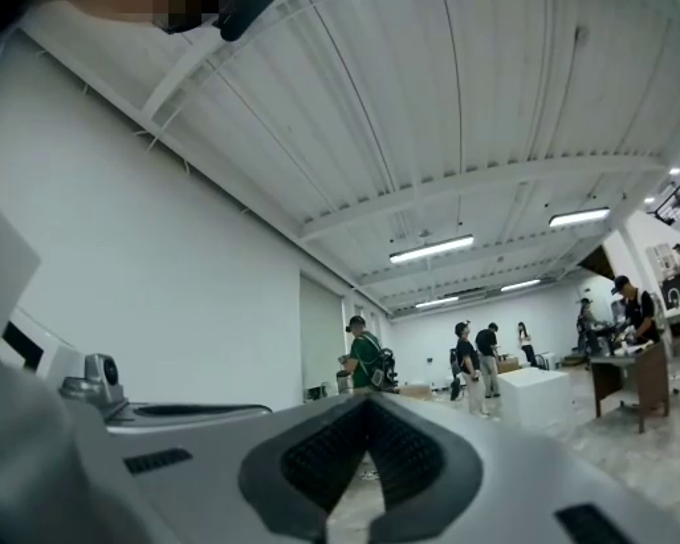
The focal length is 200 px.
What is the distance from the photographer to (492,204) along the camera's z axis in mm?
2109

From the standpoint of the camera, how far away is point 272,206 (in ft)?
6.797

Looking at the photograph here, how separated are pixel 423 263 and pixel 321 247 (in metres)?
1.890

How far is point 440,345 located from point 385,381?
3.610 meters

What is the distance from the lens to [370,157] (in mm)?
1701

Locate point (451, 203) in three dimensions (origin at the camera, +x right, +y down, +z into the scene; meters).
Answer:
(1.327, -0.865, 2.162)

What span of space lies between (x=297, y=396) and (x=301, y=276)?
157.7 cm

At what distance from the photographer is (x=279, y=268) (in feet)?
7.353

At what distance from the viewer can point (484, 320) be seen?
4.319 metres

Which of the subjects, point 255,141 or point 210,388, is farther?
point 255,141

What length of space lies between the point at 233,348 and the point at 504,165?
306.2 cm

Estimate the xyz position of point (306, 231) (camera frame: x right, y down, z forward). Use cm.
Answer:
(-39.7, -48.1, 238.8)

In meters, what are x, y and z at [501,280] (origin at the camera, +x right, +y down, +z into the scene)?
(3.856, 0.129, 3.871)

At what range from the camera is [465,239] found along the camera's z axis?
2.261 metres

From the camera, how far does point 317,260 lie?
3.077 meters

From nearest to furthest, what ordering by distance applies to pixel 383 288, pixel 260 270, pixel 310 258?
pixel 260 270 → pixel 310 258 → pixel 383 288

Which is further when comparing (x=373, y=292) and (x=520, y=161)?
(x=373, y=292)

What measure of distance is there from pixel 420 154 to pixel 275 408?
105.85 inches

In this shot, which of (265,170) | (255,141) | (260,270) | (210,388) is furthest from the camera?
(260,270)

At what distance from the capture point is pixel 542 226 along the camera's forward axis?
238.0 centimetres

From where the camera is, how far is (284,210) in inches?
88.14

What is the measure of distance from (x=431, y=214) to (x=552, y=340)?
4982 mm

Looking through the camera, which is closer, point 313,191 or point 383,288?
point 313,191
